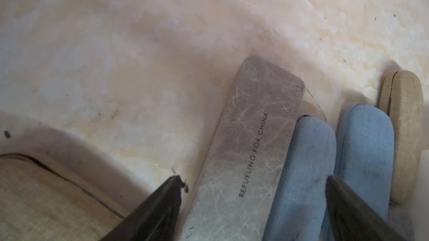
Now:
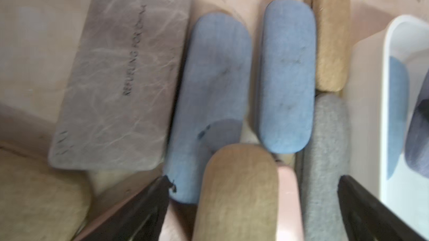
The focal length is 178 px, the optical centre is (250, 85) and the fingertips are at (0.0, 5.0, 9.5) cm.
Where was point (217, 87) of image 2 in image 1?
[310, 195]
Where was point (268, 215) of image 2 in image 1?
out of view
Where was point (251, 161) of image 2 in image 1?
out of view
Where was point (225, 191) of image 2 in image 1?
out of view
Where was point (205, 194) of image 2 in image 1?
out of view
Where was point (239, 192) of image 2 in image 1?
out of view
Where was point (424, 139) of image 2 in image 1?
out of view
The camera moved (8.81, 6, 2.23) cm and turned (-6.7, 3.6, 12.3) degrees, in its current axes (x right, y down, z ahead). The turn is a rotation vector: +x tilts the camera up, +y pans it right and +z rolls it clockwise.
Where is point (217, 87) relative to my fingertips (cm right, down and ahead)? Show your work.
Match in image 1: (310, 195)
Lens distortion: small
Without the rotation = (310, 195) rotated by (6.7, -3.6, -12.3) degrees = (313, 154)
Shift in x = 313 - 217 = 96 px
Pixels from centre = 313 - 250 = 63 px
Depth = (focal length * move right - pixels from centre * move ahead) / shift = (178 * 8.81 - 63 * 2.23) / 96 = (1568.18 - 140.49) / 96 = 1427.69 / 96 = 14.9 cm
Right of the camera = (x - centre x) * depth / focal length = (217 - 250) * 14.9 / 178 = -2.8 cm
Down from the camera = (y - centre y) * depth / focal length = (87 - 85) * 14.9 / 178 = 0.2 cm
Offset = (right, down, depth) - fingertips = (-2.8, 0.2, 14.9) - (0.0, 5.0, 9.5) = (-2.8, -4.8, 5.4) cm
Between the fingers? no
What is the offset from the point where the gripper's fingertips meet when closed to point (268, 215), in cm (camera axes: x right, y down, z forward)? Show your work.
Match in image 1: out of view, so can't triangulate
Depth ≈ 12.5 cm
Right of the camera ≈ 1.2 cm
Down from the camera ≈ 8.6 cm
Offset = (right, down, depth) - fingertips = (1.2, 8.6, 12.5) - (0.0, 5.0, 9.5) = (1.2, 3.6, 3.0) cm
Between the fingers? no
